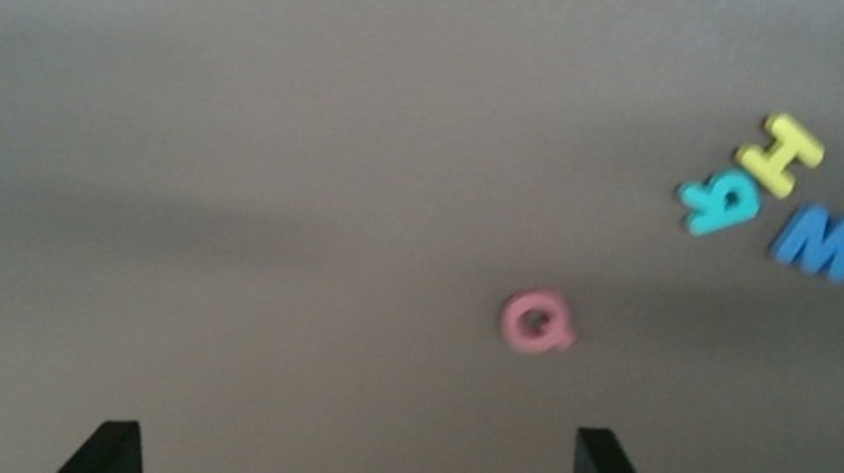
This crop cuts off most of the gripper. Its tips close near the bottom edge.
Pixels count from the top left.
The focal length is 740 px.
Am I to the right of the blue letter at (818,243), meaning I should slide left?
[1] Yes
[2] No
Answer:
[2]
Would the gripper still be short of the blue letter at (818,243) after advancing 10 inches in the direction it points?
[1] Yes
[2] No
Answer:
[2]
